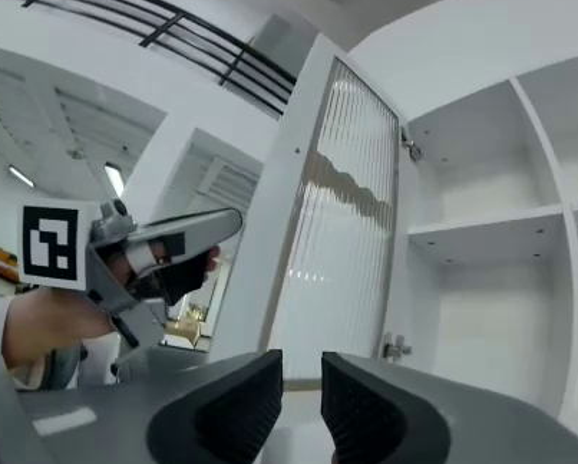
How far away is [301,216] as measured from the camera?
0.247 metres

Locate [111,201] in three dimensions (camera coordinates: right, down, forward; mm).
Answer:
(-172, -32, 180)

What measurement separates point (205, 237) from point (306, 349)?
6.48 inches

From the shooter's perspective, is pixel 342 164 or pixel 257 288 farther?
pixel 342 164

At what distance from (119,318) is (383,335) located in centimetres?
33.9

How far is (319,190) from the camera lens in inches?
10.63

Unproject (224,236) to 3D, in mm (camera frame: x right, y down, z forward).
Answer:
(-59, 3, 193)

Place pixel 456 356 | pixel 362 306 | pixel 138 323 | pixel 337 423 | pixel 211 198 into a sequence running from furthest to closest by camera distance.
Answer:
pixel 211 198 > pixel 456 356 > pixel 362 306 > pixel 138 323 > pixel 337 423

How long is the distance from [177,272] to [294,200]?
14.4 cm

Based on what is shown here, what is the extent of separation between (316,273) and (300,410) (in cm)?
16.6

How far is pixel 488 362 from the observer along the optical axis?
1.014ft

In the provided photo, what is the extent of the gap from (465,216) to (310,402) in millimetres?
583

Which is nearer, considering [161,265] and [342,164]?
[161,265]

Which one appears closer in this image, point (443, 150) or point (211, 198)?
point (443, 150)

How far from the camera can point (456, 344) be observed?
384 mm

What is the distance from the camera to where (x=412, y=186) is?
42.5 cm

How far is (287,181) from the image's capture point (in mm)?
236

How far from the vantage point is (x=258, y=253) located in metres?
0.202

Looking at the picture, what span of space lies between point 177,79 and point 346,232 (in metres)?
1.673

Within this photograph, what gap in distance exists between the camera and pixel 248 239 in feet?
0.652

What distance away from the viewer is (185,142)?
4.181 feet

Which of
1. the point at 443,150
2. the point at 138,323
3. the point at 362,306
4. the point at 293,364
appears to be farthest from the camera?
the point at 443,150

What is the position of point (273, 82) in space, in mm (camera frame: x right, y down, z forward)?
(-175, -1541, 2031)
